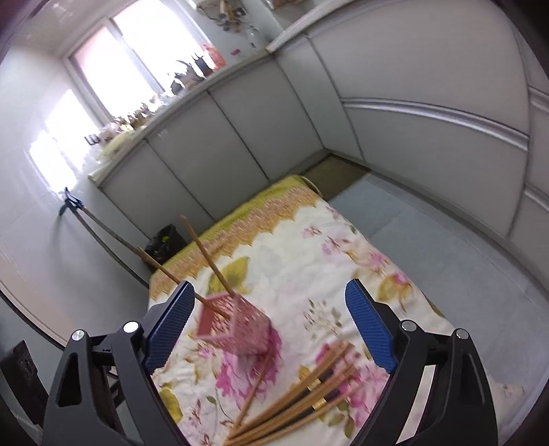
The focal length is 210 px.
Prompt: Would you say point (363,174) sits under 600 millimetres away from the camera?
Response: no

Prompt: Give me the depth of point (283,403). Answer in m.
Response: approx. 0.222 metres

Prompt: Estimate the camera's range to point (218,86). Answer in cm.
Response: approx. 87.2 centimetres

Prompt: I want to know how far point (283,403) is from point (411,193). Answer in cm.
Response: approx. 85.8 centimetres

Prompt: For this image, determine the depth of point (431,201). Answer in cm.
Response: approx. 64.7 centimetres

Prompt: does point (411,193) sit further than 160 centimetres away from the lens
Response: no

